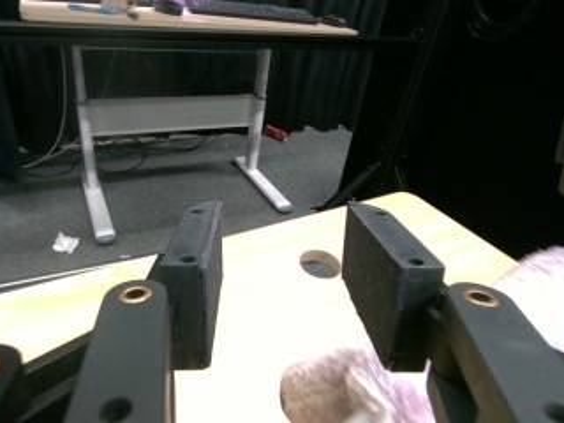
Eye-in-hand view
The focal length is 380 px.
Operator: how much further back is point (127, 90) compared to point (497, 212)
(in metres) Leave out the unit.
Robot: 0.39
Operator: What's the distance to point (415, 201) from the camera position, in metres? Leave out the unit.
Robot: 0.62
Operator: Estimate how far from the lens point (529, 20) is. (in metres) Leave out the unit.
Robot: 1.17
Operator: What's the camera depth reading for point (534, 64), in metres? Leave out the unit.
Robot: 1.17
